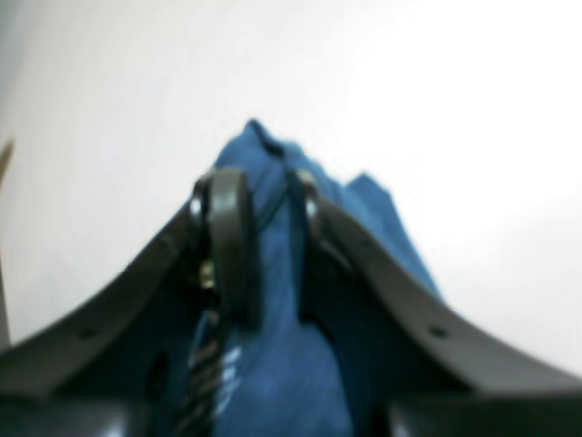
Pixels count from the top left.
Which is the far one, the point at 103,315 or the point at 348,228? the point at 348,228
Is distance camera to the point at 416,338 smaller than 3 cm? no
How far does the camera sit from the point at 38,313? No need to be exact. 21 cm
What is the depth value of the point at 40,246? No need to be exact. 23 cm
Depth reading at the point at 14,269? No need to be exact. 23 cm
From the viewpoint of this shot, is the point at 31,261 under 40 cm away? yes
